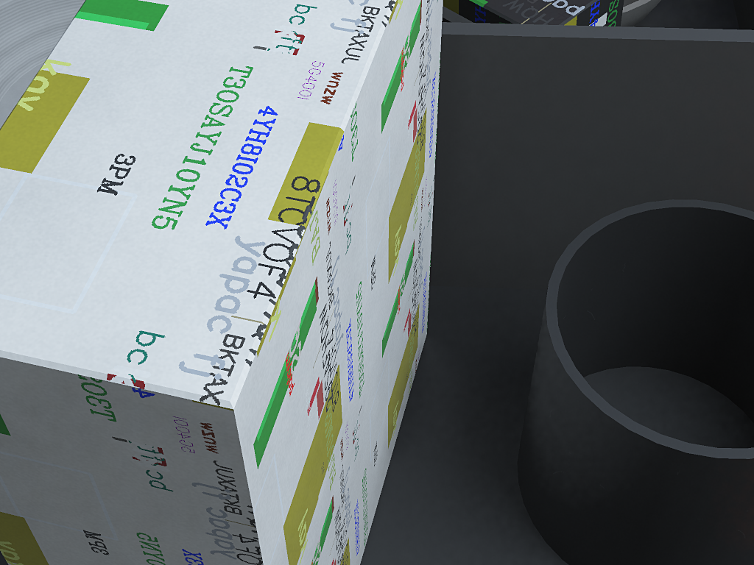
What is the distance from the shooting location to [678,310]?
380 millimetres

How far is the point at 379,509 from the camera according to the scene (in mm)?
378

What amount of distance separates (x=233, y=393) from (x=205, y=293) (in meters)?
0.021

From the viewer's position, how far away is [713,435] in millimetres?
390

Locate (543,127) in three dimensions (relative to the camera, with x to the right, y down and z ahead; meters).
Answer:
(0.053, -0.050, 0.369)

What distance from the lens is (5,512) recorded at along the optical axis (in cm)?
23.7

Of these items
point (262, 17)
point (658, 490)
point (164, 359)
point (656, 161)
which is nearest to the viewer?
point (164, 359)

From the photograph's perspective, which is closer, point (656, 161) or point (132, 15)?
point (132, 15)

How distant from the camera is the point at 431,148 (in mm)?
339

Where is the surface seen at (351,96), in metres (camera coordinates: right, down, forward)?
(-0.005, -0.036, 0.223)

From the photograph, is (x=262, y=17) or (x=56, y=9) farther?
(x=56, y=9)

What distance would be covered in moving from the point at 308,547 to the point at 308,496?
1.8 cm

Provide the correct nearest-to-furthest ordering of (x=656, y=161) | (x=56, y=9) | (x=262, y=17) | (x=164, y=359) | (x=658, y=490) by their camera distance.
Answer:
(x=164, y=359)
(x=262, y=17)
(x=658, y=490)
(x=656, y=161)
(x=56, y=9)

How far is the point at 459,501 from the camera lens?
1.245ft

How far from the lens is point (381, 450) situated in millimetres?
362

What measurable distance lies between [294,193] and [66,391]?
0.173ft

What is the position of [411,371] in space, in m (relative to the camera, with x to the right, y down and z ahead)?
(0.012, 0.031, 0.397)

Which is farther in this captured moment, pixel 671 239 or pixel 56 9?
pixel 56 9

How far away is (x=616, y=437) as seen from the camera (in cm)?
30.1

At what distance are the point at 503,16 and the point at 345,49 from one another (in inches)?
7.35

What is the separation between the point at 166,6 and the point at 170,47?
0.043ft

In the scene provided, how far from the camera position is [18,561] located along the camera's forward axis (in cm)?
25.8

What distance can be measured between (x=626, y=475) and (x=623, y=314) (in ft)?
0.276
